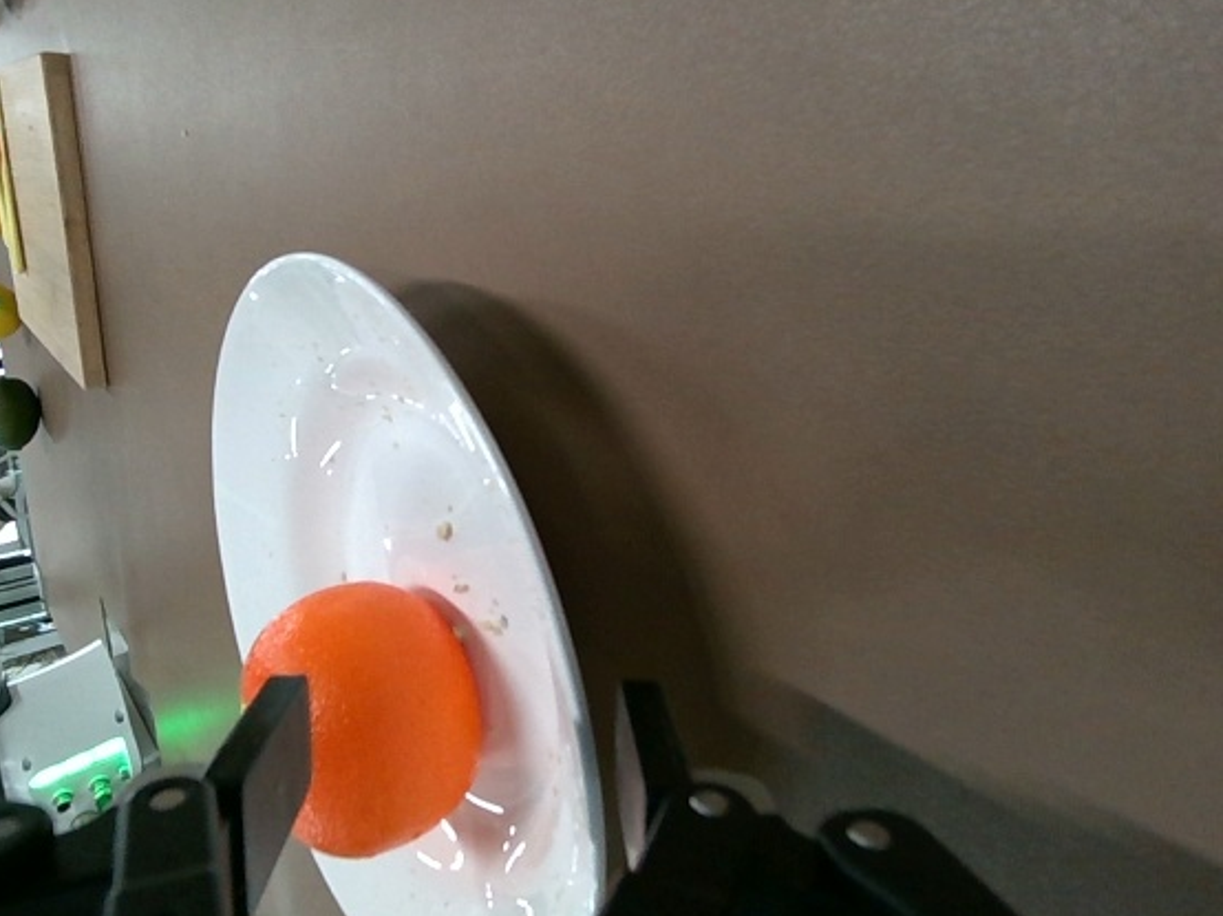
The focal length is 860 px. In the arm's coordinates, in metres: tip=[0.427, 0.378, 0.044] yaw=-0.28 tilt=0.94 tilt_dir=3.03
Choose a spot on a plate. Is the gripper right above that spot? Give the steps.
Plate: pixel (356, 462)
Where the gripper would land: (645, 643)
Offset right in the picture ≈ -0.124 m
Offset up in the picture ≈ 0.013 m
Picture right, in the arm's axes = (cos(yaw), sin(yaw)) = (cos(-0.28), sin(-0.28)) = (0.961, -0.276)
Picture up, in the arm's axes = (-sin(yaw), cos(yaw)) = (0.276, 0.961)
Move = offset right · picture right + offset up · picture up = -0.124 · (0.961, -0.276) + 0.013 · (0.276, 0.961) = (-0.116, 0.047) m
New position = tip + move = (0.427, 0.378) + (-0.116, 0.047) = (0.311, 0.425) m
Distance to move = √((-0.116)² + 0.047²) = 0.125 m
Lined up (within 0.02 m)? 0.125 ≥ 0.02, so no
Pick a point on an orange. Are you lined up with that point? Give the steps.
Orange: pixel (396, 718)
Where the gripper would land: (645, 643)
Offset right in the picture ≈ -0.047 m
Offset up in the picture ≈ -0.028 m
Picture right, in the arm's axes = (cos(yaw), sin(yaw)) = (cos(-0.28), sin(-0.28)) = (0.961, -0.276)
Picture up, in the arm's axes = (-sin(yaw), cos(yaw)) = (0.276, 0.961)
Move = offset right · picture right + offset up · picture up = -0.047 · (0.961, -0.276) + (-0.028) · (0.276, 0.961) = (-0.053, -0.014) m
New position = tip + move = (0.427, 0.378) + (-0.053, -0.014) = (0.374, 0.364) m
Distance to move = √((-0.053)² + (-0.014)²) = 0.055 m
Lined up (within 0.02 m)? 0.055 ≥ 0.02, so no
